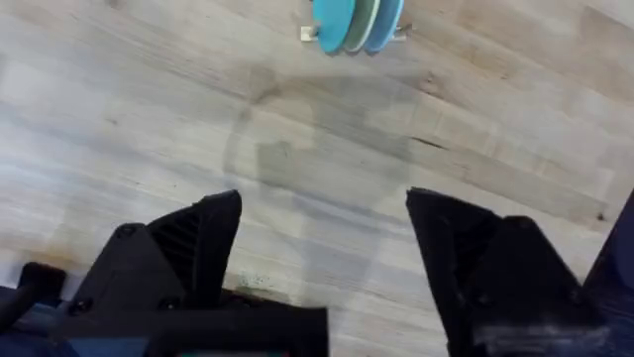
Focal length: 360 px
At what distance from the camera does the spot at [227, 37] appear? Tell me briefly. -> The camera is 16.5in from the spot at [227, 37].
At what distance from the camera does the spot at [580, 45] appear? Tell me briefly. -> The camera is 19.1in from the spot at [580, 45].
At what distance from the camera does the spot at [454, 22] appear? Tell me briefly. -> The camera is 17.9in from the spot at [454, 22].
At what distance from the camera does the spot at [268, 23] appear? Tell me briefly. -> The camera is 16.6in from the spot at [268, 23].
